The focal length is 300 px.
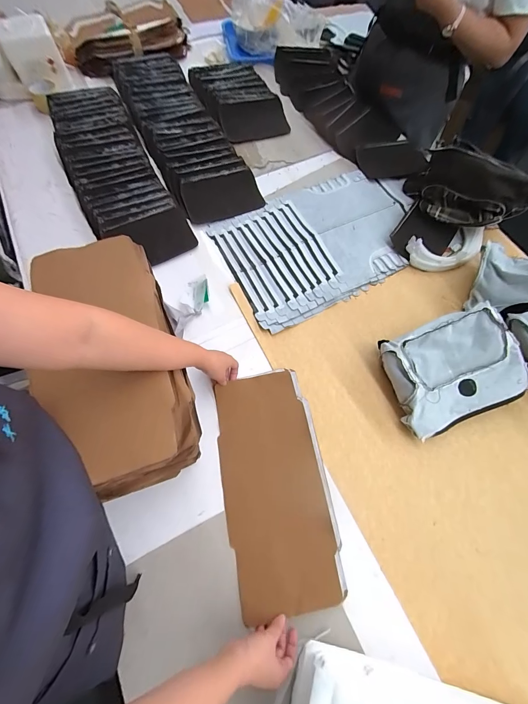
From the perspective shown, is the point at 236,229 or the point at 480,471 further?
the point at 236,229

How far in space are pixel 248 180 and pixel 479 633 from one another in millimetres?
1101

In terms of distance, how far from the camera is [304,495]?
1.978 feet

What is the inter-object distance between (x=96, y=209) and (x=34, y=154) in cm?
40.4

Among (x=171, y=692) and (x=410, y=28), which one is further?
(x=410, y=28)

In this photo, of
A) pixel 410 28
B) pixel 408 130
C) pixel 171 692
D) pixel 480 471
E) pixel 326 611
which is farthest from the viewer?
pixel 408 130

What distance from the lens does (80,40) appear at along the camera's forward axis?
97.0cm

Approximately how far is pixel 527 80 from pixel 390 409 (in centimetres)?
141.1

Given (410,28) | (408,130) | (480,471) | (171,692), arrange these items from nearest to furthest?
1. (171,692)
2. (480,471)
3. (410,28)
4. (408,130)

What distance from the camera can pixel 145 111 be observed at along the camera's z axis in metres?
0.902

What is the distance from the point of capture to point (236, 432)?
2.118 ft

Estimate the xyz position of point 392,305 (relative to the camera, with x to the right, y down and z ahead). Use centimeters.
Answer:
(32.9, -12.1, 77.3)

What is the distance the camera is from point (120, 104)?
0.924 metres

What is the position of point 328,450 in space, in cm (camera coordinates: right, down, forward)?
(13.5, 20.2, 63.8)

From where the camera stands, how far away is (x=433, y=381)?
63.0 centimetres

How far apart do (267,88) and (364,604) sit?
4.591 feet

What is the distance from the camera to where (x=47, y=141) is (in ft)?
3.102

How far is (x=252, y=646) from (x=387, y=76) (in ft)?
4.677

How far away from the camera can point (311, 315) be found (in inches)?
29.48

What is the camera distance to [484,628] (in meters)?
0.519

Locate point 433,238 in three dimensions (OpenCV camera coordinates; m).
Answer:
(0.456, -0.306, 0.805)

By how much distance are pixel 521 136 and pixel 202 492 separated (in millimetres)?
1878

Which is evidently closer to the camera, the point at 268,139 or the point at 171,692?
the point at 171,692
